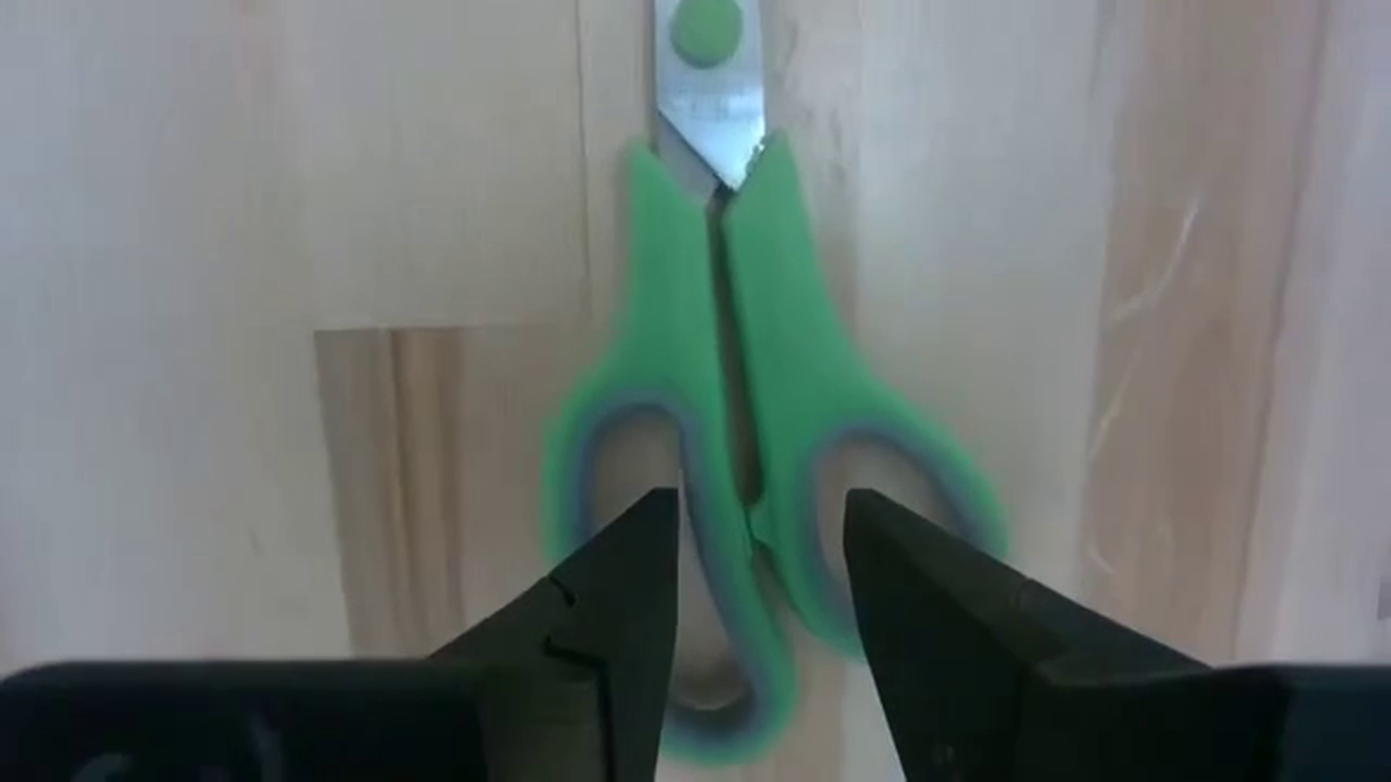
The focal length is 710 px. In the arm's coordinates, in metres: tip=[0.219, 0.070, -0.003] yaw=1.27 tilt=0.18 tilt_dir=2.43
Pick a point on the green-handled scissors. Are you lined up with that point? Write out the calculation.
Green-handled scissors: at (796, 370)
Where the gripper would land: (756, 494)
Offset right in the image: about 0.007 m
Offset up in the image: about 0.021 m
Image right, in the arm's axes = (cos(yaw), sin(yaw)) = (cos(1.27), sin(1.27)) = (0.296, 0.955)
Image up, in the arm's axes = (-sin(yaw), cos(yaw)) = (-0.955, 0.296)
Move = offset right * image right + offset up * image up = 0.007 * (0.296, 0.955) + 0.021 * (-0.955, 0.296) = (-0.018, 0.013) m
Goal = tip + move = (0.219, 0.070) + (-0.018, 0.013) = (0.201, 0.083) m
Distance to move = sqrt((-0.018)^2 + 0.013^2) = 0.022 m
Lined up (within 0.02 m)? 0.022 >= 0.02, so no
